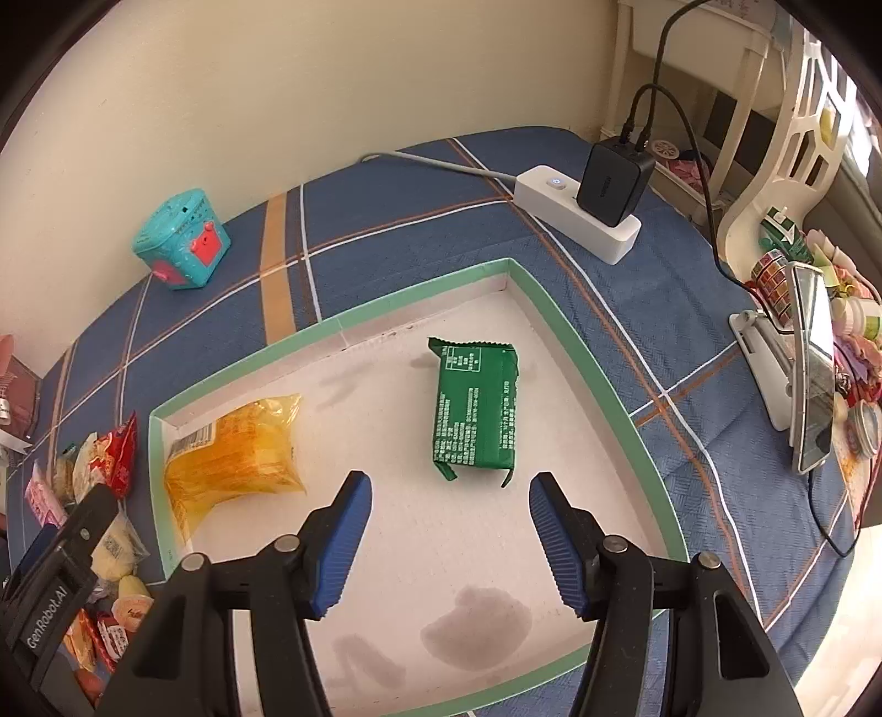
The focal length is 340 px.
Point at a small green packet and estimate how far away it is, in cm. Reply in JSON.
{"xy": [479, 374], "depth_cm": 17.7}
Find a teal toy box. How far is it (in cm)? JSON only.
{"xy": [182, 242], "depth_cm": 22.2}
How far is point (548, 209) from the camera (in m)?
0.253
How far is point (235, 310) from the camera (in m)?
0.243
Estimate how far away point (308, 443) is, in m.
0.195
